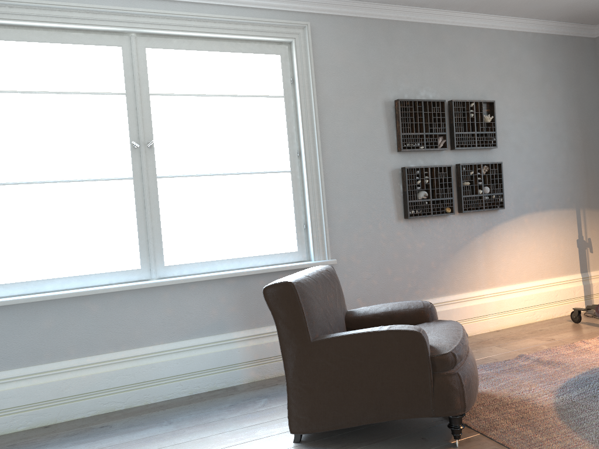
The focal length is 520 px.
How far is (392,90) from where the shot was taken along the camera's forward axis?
4.20 meters

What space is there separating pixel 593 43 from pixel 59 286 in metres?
5.28

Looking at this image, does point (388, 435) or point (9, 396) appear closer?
point (388, 435)

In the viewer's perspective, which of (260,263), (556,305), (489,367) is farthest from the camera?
(556,305)

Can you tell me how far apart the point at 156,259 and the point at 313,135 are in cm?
145

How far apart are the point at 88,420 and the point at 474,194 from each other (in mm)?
3352

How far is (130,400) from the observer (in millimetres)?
3271

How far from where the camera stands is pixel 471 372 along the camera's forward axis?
7.94 ft

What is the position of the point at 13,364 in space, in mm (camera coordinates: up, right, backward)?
(-847, -1687, -3063)

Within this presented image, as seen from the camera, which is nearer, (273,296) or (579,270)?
(273,296)

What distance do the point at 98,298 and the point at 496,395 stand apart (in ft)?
7.99

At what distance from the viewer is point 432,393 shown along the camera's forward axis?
89.8 inches

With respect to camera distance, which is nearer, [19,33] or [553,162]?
[19,33]

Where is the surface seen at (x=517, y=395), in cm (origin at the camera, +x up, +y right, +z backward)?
(-95, 119, -283)

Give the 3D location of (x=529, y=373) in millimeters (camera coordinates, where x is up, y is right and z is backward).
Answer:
(-931, 1402, -3160)

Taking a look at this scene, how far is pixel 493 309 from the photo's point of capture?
175 inches

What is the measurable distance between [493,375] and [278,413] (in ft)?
4.34

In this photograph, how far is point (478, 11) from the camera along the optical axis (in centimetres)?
445

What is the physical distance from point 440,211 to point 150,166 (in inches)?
91.2

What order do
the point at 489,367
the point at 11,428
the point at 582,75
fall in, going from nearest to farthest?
the point at 11,428
the point at 489,367
the point at 582,75

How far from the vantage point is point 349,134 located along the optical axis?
402 cm

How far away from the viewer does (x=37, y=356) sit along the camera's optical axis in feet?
10.2

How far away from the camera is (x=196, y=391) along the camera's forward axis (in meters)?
3.44
